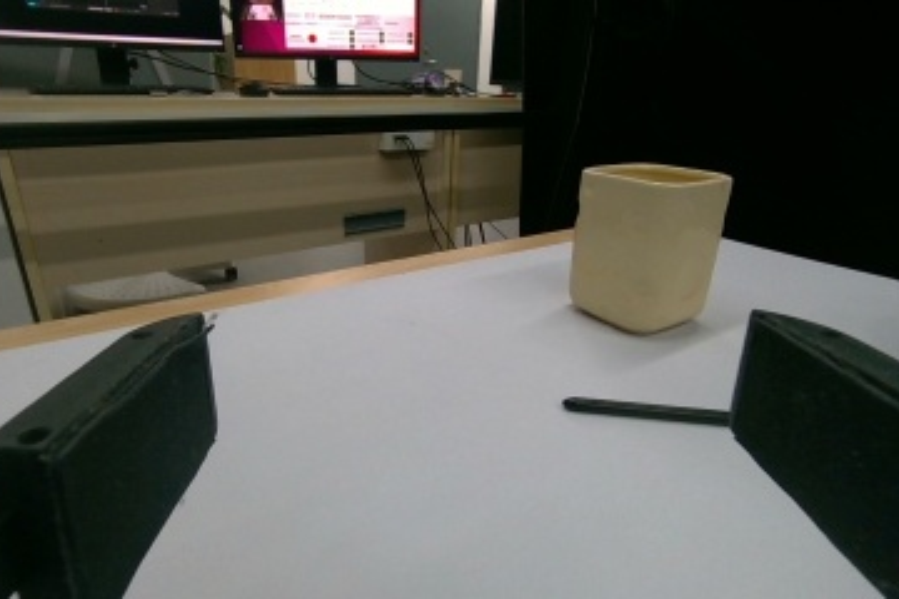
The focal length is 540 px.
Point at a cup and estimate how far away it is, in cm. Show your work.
Location: (648, 225)
Edge pixels: (575, 238), (714, 258)
Size in pixels = sqrt((714 - 575)^2 + (258 - 238)^2) = 140 px
True size: about 9.6 cm
Depth = focal length * true size / size in pixels = 540 * 9.6 / 140 = 37.0 cm
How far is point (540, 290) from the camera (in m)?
0.473
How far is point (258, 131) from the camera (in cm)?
110.2
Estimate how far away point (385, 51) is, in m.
1.812
